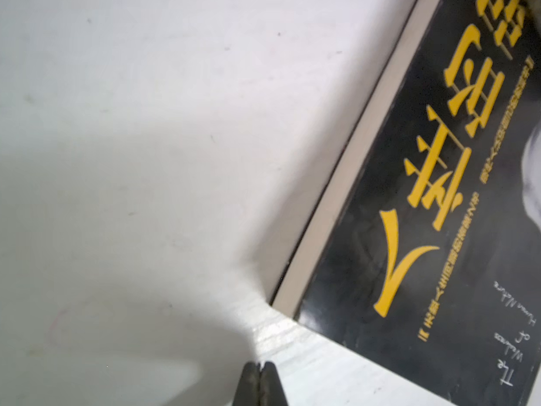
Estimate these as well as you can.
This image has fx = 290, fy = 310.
> Q: distance between the point at (224, 405) and the point at (144, 183) in inches? Round it.
3 inches.
> distance camera the point at (342, 140)
Measure in inches. Round it.
4 inches.
> how much farther is the point at (297, 15) compared to the point at (40, 192)
Measure in inches. Round it.
1 inch.
> i need the depth for the point at (240, 345)
Measure in inches. Round it.
4 inches.
> Depth of the point at (379, 255) from the viewer in inches? Round it.
4 inches.
> Along the viewing direction, how far away is the point at (144, 183) in inches? Round it.
3 inches.
